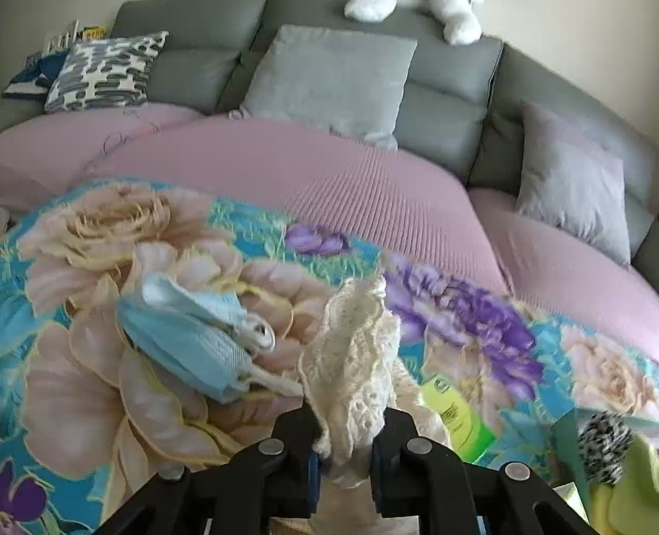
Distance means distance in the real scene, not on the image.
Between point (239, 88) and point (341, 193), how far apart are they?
68.9 cm

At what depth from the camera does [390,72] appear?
72.1cm

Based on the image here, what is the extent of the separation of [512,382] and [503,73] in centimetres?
101.0

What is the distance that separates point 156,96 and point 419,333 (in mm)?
1096

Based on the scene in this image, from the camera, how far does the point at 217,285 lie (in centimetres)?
24.7

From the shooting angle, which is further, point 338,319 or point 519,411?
point 519,411

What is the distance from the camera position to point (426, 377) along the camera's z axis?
22.3 centimetres

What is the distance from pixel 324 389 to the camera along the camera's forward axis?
0.083 meters

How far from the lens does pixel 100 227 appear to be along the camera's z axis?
27.0 centimetres

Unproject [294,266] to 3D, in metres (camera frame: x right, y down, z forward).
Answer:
(-0.032, -0.001, 0.292)

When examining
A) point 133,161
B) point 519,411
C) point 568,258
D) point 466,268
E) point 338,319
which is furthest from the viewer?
point 568,258

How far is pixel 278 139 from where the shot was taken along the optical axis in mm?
589

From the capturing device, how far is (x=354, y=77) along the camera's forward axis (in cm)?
70.5

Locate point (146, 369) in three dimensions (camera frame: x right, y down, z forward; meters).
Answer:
(-0.117, 0.061, 0.173)

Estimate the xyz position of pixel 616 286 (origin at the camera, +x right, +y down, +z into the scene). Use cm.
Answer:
(61.1, 1.8, 48.5)

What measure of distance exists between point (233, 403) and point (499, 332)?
0.826ft

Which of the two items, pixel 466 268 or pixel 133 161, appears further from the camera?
pixel 133 161

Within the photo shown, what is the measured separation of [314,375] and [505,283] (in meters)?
0.451

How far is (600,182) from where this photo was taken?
0.613 meters

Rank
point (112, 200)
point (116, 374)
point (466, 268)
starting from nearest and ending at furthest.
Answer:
1. point (116, 374)
2. point (112, 200)
3. point (466, 268)

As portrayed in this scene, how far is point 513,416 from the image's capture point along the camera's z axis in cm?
20.5

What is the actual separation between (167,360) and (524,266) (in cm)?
52.4

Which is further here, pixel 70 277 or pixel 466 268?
pixel 466 268
